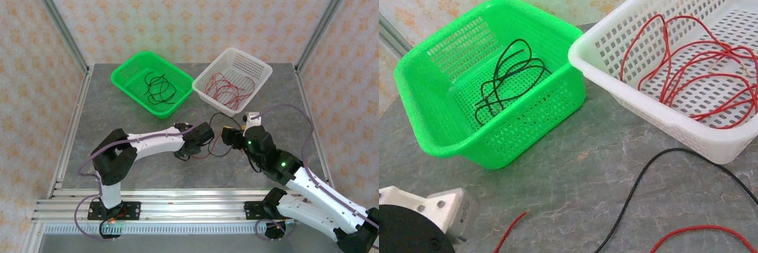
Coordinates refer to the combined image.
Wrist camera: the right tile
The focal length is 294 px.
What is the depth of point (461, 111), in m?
0.561
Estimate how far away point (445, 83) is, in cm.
60.7
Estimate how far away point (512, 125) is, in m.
0.388
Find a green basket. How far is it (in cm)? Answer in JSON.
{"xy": [540, 109], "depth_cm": 40.4}
